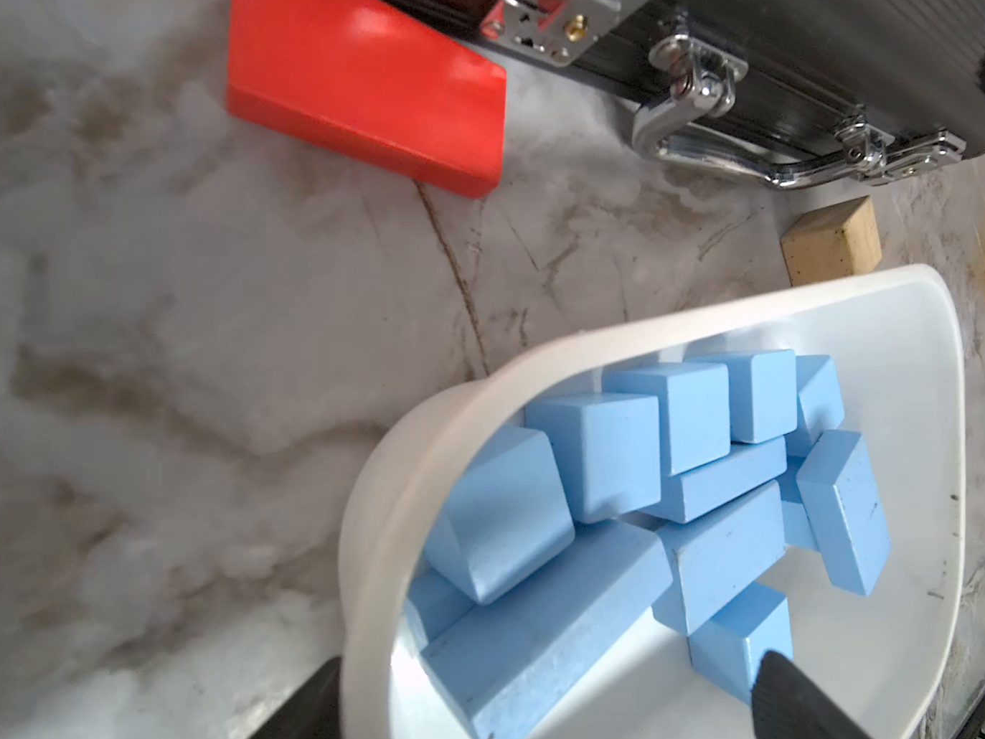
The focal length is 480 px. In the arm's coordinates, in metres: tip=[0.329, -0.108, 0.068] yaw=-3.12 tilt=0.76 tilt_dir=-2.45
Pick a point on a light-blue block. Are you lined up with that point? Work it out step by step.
Light-blue block: at (504, 664)
Spot straight below the gripper: (526, 650)
Error right in the image ≈ -0.005 m
Error up in the image ≈ -0.002 m
Image right, in the arm's axes = (cos(yaw), sin(yaw)) = (cos(-3.12), sin(-3.12)) = (-1.000, -0.022)
Image up, in the arm's axes = (-sin(yaw), cos(yaw)) = (0.022, -1.000)
Move = error right × image right + error up × image up = -0.005 × (-1.000, -0.022) + (-0.002) × (0.022, -1.000) = (0.005, 0.002) m
Goal = tip + move = (0.329, -0.108) + (0.005, 0.002) = (0.334, -0.106) m
Distance to move = √(0.005² + 0.002²) = 0.005 m
Lined up (within 0.02 m)? 0.005 < 0.02, so yes
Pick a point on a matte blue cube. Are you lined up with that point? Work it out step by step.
Matte blue cube: at (600, 428)
Spot straight below the gripper: (526, 650)
Error right in the image ≈ 0.027 m
Error up in the image ≈ 0.043 m
Image right, in the arm's axes = (cos(yaw), sin(yaw)) = (cos(-3.12), sin(-3.12)) = (-1.000, -0.022)
Image up, in the arm's axes = (-sin(yaw), cos(yaw)) = (0.022, -1.000)
Move = error right × image right + error up × image up = 0.027 × (-1.000, -0.022) + 0.043 × (0.022, -1.000) = (-0.026, -0.044) m
Goal = tip + move = (0.329, -0.108) + (-0.026, -0.044) = (0.303, -0.152) m
Distance to move = √((-0.026)² + (-0.044)²) = 0.051 m
Lined up (within 0.02 m)? 0.051 ≥ 0.02, so no
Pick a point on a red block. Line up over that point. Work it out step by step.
Red block: at (351, 78)
Spot straight below the gripper: (526, 650)
Error right in the image ≈ -0.029 m
Error up in the image ≈ 0.116 m
Image right, in the arm's axes = (cos(yaw), sin(yaw)) = (cos(-3.12), sin(-3.12)) = (-1.000, -0.022)
Image up, in the arm's axes = (-sin(yaw), cos(yaw)) = (0.022, -1.000)
Move = error right × image right + error up × image up = -0.029 × (-1.000, -0.022) + 0.116 × (0.022, -1.000) = (0.032, -0.115) m
Goal = tip + move = (0.329, -0.108) + (0.032, -0.115) = (0.361, -0.223) m
Distance to move = √(0.032² + (-0.115)²) = 0.119 m
Lined up before moving (within 0.02 m)? 0.119 ≥ 0.02, so no
